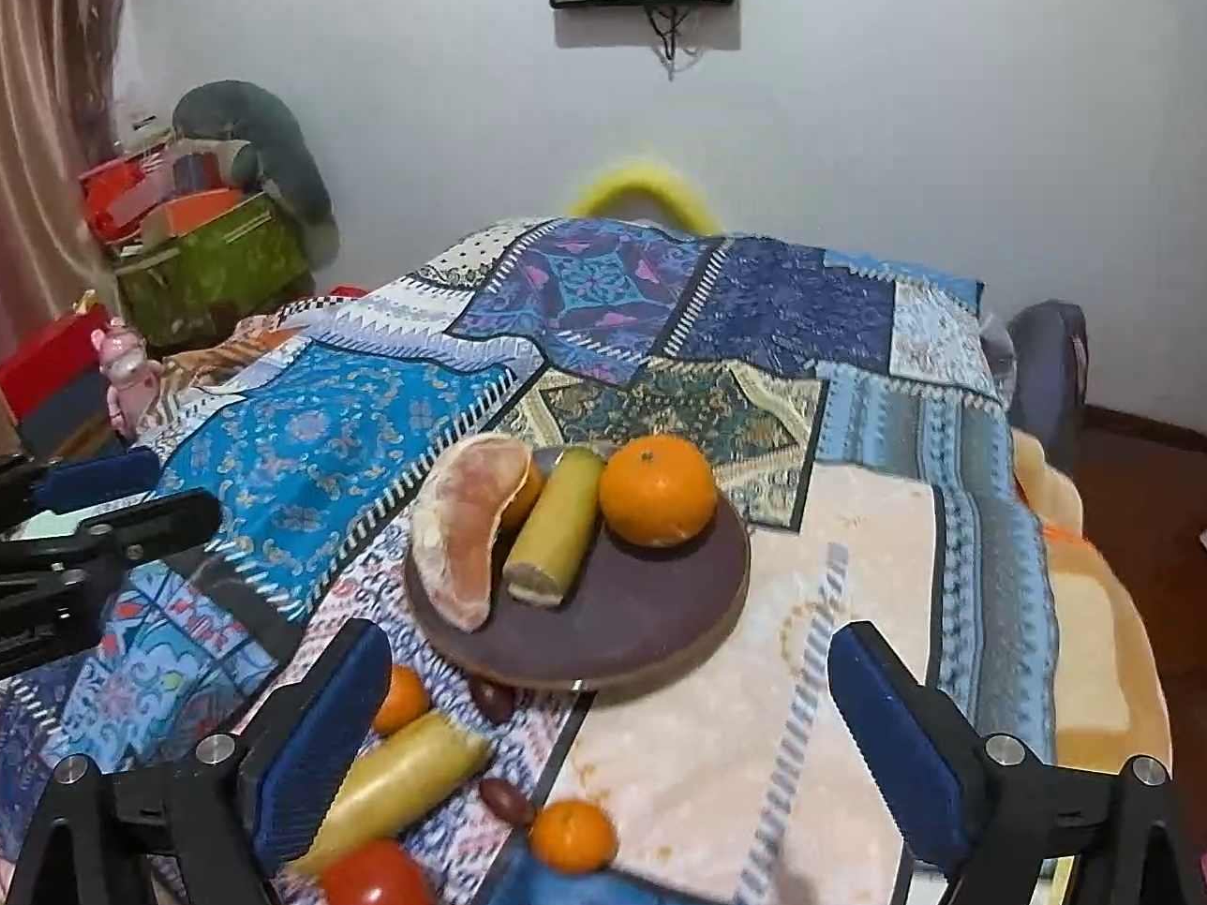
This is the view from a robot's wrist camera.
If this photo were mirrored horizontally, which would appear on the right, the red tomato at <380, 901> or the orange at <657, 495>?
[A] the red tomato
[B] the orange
[A] the red tomato
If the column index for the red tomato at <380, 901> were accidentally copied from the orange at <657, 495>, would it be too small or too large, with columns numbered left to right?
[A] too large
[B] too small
[A] too large
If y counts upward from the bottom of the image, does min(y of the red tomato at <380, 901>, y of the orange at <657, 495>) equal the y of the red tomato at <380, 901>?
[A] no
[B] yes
[B] yes
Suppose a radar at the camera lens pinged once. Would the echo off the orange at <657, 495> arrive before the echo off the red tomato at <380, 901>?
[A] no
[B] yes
[A] no
